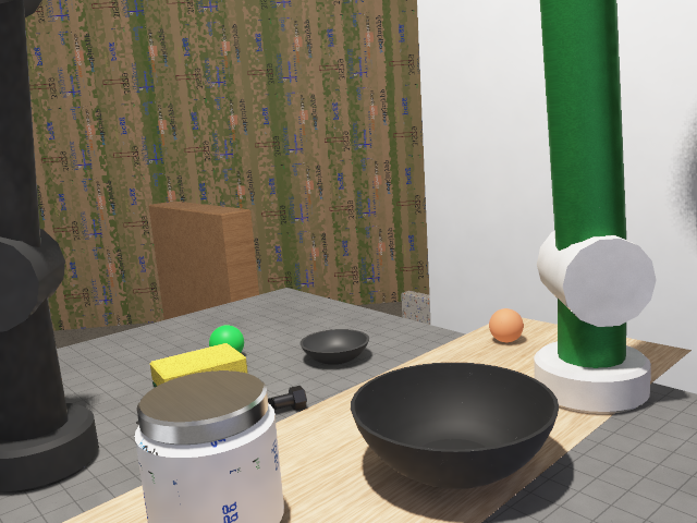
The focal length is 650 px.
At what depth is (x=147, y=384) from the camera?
69.3cm

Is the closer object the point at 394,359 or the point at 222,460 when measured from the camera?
the point at 222,460

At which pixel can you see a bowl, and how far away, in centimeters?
[333, 344], 75.1 centimeters

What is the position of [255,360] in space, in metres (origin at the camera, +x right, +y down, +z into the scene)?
(-0.106, 0.112, 0.741)

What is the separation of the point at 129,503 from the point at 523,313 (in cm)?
81.8

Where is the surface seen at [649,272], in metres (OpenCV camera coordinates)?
(0.247, 0.009, 0.533)

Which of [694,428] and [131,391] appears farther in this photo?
[131,391]

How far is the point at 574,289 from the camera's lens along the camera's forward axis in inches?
21.15

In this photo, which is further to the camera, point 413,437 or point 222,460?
point 413,437

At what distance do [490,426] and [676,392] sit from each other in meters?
0.193

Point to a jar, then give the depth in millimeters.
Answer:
(209, 450), 383 millimeters

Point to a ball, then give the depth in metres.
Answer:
(505,325), 0.720 metres

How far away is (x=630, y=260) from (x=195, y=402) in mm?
360

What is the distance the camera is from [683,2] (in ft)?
2.785

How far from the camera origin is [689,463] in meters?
0.473

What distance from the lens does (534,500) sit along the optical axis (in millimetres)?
442

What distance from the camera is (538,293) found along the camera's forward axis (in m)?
1.107

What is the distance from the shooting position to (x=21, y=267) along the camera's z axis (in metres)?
0.468

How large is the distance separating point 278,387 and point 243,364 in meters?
0.046

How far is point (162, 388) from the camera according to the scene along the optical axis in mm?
433
